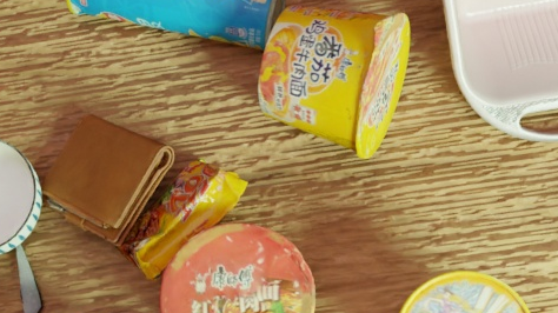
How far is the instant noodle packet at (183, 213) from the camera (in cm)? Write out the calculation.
Endpoints: (233, 172), (140, 271)
Physical size ≈ 12.9 cm
Size in the image = sqrt((233 - 140)^2 + (271 - 172)^2) = 136 px
Focal length ≈ 1080 px
Distance from the camera = focal length * physical size / size in the image = 1080 * 12.9 / 136 = 102.4 cm
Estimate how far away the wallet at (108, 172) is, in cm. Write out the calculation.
Endpoints: (134, 132), (75, 224)
Physical size ≈ 10.6 cm
Size in the image = sqrt((134 - 75)^2 + (224 - 132)^2) = 109 px
Distance from the camera = focal length * physical size / size in the image = 1080 * 10.6 / 109 = 105.0 cm
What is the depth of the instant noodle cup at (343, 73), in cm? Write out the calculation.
Endpoints: (258, 82), (403, 82)
Physical size ≈ 13.7 cm
Size in the image = 403 - 258 = 145 px
Distance from the camera = focal length * physical size / size in the image = 1080 * 13.7 / 145 = 102.0 cm
